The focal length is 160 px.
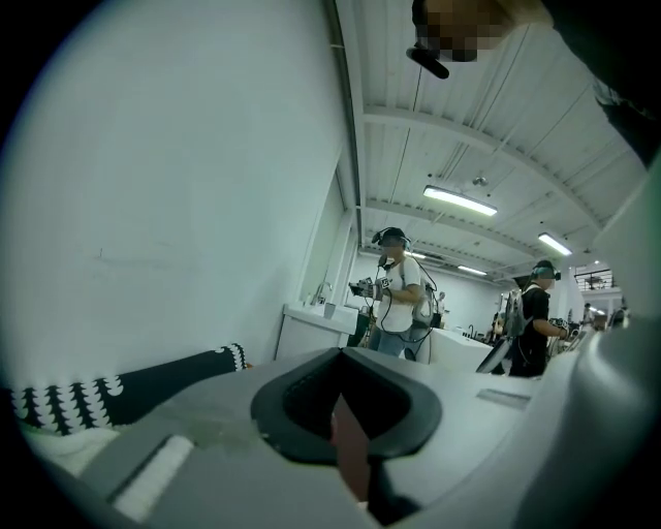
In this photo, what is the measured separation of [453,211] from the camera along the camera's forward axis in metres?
2.36

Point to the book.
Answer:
[351,446]

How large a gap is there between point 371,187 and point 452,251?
3067 mm

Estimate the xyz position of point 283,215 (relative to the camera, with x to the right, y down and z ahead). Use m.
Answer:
(-0.283, -0.286, 0.795)

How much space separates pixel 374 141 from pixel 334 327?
2117mm

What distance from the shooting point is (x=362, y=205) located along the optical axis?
2.83 meters

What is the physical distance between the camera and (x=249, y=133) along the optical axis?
1.385 feet

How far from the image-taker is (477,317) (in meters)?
3.59

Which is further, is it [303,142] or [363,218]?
[363,218]

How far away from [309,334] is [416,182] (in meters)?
2.52

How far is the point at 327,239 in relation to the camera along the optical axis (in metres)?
2.29

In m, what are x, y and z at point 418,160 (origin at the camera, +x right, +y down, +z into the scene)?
(1.089, -1.416, 1.665)

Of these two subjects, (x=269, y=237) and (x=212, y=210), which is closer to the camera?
(x=212, y=210)

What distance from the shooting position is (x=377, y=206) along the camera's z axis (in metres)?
2.87

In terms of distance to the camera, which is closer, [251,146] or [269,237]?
[251,146]

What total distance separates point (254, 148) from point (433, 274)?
16.058ft

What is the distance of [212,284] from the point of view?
1.482 feet

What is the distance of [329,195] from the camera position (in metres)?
1.91
